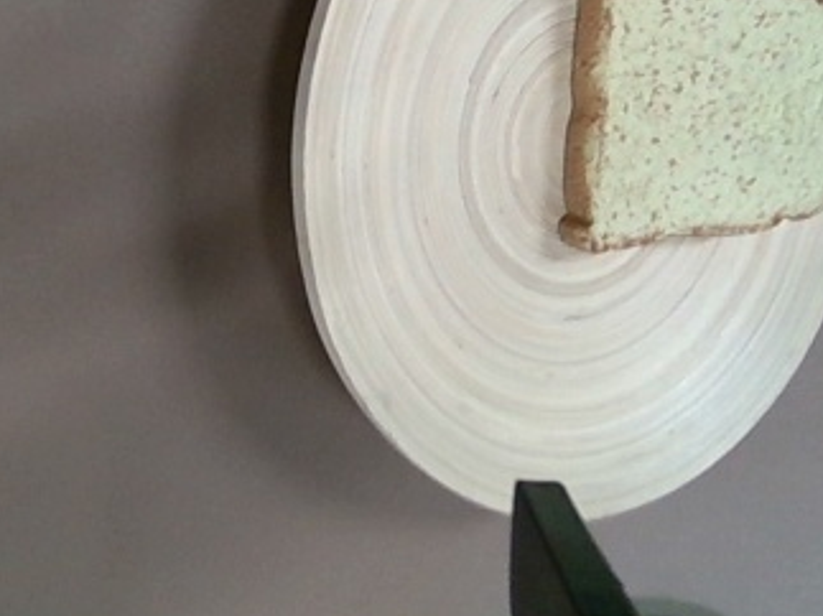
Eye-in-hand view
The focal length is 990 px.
Question: In this image, how far are the gripper's fingertips from the plate seen at column 429, row 309? Round it.
Answer: 22 centimeters

